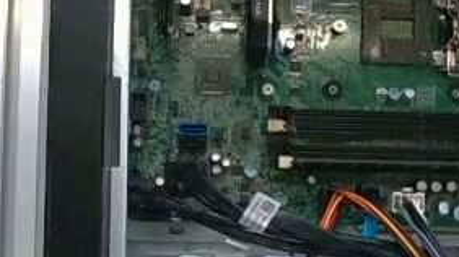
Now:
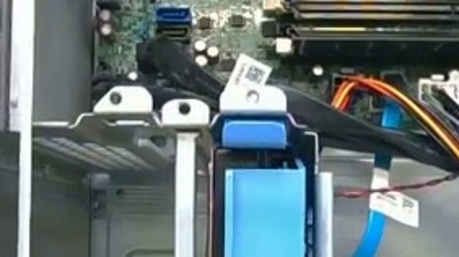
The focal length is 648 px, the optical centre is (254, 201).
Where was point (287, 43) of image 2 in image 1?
[288, 160]
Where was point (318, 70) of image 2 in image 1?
[311, 179]
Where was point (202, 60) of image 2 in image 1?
[217, 169]
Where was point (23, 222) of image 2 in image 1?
out of view
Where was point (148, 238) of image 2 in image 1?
out of view
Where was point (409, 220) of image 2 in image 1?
out of view
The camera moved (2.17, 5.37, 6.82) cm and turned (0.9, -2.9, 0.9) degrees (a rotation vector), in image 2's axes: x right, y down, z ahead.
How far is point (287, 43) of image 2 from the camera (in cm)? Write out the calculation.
In image 1: (288, 160)
Lens distortion: small
Corrected for the turn = (288, 160) rotated by (-0.9, 2.9, -0.9) degrees = (320, 169)
Parallax in y = 169 - 43 = 126 px
Pixels from centre = 169 - 201 = -32 px
Depth = (focal length * move down - pixels from centre * move ahead) / parallax = (648 * 5.37 - (-32) * 6.82) / 126 = (3479.76 - (-218.24)) / 126 = 3698 / 126 = 29.3 cm
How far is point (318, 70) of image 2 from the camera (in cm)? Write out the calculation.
In image 1: (311, 179)
Lens distortion: small
Corrected for the turn = (311, 179) rotated by (-0.9, 2.9, -0.9) degrees = (344, 188)
Parallax in y = 188 - 70 = 118 px
Pixels from centre = 188 - 201 = -13 px
Depth = (focal length * move down - pixels from centre * move ahead) / parallax = (648 * 5.37 - (-13) * 6.82) / 118 = (3479.76 - (-88.66)) / 118 = 3568.42 / 118 = 30.2 cm
